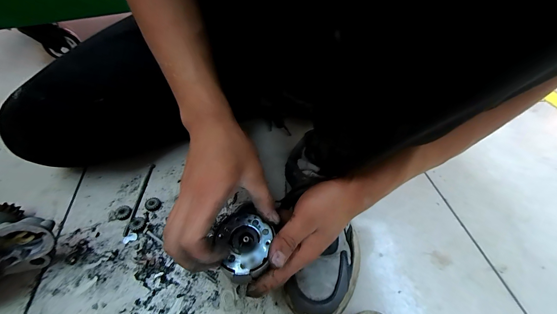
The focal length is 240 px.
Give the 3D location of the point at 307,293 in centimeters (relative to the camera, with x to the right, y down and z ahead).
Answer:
(3.3, 15.5, 27.1)

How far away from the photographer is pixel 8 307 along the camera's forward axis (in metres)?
0.266

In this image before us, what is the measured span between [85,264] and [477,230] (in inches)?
22.83

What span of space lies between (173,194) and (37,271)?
0.176m

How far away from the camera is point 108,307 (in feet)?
0.911

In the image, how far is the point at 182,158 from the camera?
43.1 centimetres

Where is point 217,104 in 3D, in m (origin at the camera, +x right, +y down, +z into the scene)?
(-0.061, -0.053, 0.241)

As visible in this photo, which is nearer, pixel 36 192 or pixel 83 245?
pixel 83 245

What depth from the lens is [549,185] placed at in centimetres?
48.5

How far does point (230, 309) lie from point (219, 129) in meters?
0.220

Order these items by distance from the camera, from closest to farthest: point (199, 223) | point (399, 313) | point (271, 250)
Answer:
point (199, 223), point (271, 250), point (399, 313)

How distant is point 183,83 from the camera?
240 millimetres

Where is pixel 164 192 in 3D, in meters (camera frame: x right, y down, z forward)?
(-0.185, 0.057, 0.386)

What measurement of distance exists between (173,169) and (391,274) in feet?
1.252

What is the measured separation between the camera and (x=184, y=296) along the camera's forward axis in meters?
0.293

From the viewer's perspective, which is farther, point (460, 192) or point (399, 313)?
point (460, 192)

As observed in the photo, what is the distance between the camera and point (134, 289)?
292mm

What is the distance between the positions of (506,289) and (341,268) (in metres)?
0.254

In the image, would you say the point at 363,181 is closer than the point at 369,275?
Yes

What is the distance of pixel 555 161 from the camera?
52.1 cm

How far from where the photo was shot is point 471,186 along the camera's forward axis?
451 mm

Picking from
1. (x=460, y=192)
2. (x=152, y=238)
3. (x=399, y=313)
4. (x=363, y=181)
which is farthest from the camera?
(x=460, y=192)

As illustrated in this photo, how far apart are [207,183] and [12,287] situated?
0.957ft
